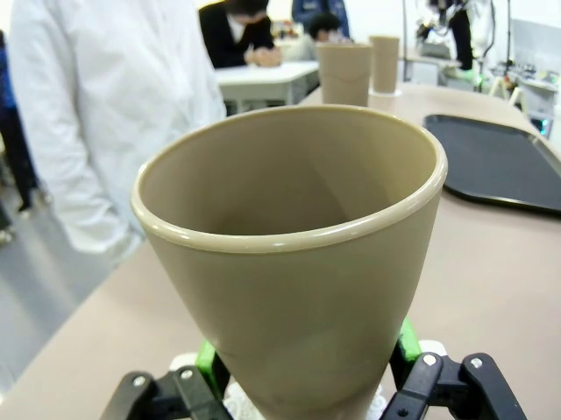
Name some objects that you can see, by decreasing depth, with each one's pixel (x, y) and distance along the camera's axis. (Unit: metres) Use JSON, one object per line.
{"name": "white table", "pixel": [240, 85], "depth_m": 1.138}
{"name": "black serving tray", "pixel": [489, 163], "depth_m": 0.406}

